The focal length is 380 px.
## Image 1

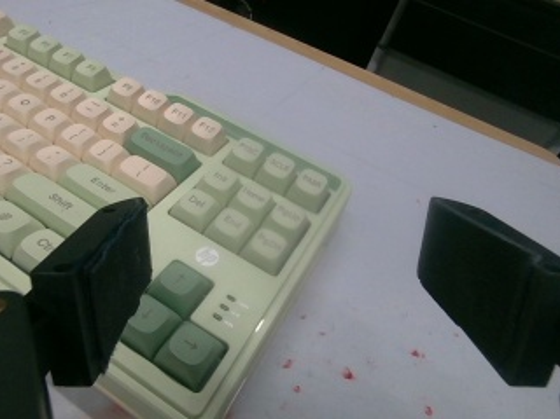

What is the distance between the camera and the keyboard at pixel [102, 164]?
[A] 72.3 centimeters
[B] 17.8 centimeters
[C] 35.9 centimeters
[B]
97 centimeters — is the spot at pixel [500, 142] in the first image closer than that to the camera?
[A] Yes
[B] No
[A]
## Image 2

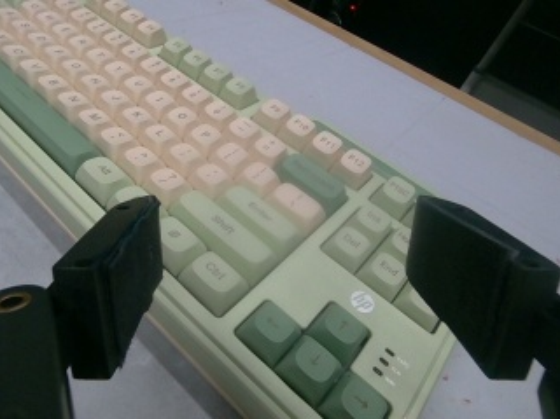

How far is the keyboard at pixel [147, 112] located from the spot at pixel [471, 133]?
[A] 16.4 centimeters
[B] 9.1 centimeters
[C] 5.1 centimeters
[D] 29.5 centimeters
[D]
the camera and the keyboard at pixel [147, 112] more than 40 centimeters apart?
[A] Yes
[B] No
[B]
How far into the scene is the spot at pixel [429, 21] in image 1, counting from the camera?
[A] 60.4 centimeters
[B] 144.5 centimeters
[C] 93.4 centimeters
[B]
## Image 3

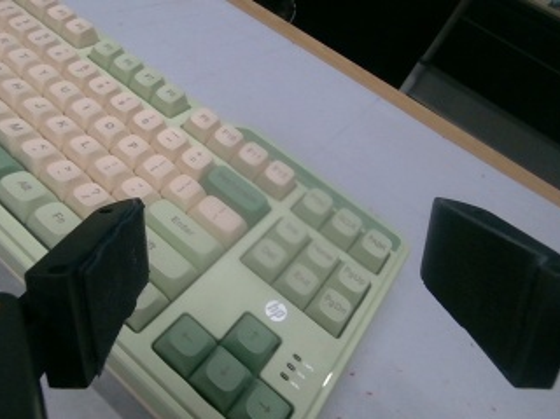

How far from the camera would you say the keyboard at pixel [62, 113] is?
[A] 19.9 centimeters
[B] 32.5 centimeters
[A]
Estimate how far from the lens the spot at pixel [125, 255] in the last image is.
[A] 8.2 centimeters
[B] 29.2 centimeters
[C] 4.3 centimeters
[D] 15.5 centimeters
[A]
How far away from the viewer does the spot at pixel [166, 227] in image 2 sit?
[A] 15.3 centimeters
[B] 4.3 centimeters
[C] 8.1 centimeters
[A]
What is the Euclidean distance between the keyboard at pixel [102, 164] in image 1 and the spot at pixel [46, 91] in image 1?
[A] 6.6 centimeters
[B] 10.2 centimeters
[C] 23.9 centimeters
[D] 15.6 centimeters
[A]
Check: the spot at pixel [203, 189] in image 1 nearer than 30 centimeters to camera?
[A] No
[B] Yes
[B]
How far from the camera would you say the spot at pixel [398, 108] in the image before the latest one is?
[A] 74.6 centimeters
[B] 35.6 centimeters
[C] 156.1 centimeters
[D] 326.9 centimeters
[B]
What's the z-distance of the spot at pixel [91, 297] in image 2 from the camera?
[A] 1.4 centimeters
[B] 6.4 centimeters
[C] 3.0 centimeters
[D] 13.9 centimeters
[B]
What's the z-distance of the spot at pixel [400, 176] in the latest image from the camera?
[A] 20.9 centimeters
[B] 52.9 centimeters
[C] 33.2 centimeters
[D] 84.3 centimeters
[C]
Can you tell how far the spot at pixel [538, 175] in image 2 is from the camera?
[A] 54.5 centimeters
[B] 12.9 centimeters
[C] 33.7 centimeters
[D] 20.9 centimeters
[C]
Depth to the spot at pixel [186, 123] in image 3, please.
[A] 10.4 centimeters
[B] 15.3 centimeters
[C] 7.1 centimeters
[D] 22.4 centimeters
[D]
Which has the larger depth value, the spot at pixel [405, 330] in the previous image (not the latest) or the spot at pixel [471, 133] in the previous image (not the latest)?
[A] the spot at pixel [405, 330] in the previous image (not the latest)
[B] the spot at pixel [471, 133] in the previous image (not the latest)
[B]
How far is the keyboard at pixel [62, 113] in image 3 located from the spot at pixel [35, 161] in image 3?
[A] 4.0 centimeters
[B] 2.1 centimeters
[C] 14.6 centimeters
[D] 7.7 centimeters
[A]
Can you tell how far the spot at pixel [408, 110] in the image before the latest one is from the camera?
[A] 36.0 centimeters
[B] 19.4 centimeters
[A]
